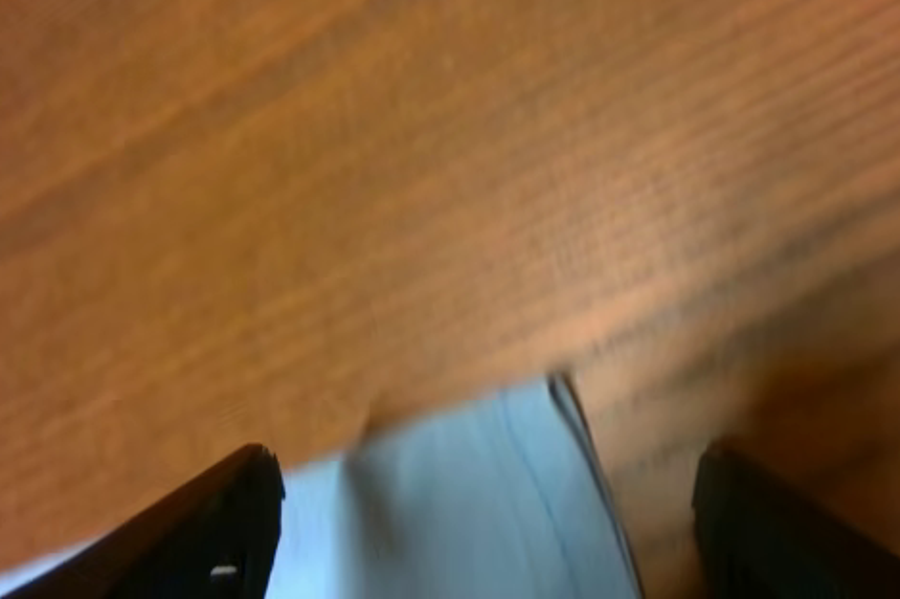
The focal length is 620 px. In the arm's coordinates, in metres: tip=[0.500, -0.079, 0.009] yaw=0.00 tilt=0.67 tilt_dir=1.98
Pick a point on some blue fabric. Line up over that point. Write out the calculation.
Blue fabric: pixel (460, 511)
Spot straight below the gripper: (511, 464)
Error right in the image ≈ -0.010 m
Error up in the image ≈ -0.009 m
Image right, in the arm's axes = (cos(yaw), sin(yaw)) = (cos(0.00), sin(0.00)) = (1.000, 0.000)
Image up, in the arm's axes = (-sin(yaw), cos(yaw)) = (0.000, 1.000)
Move = error right × image right + error up × image up = -0.010 × (1.000, 0.000) + (-0.009) × (0.000, 1.000) = (-0.010, -0.009) m
New position = tip + move = (0.500, -0.079) + (-0.010, -0.009) = (0.490, -0.088) m
Distance to move = √((-0.010)² + (-0.009)²) = 0.013 m
Lined up before the move (within 0.02 m)? 0.013 < 0.02, so yes
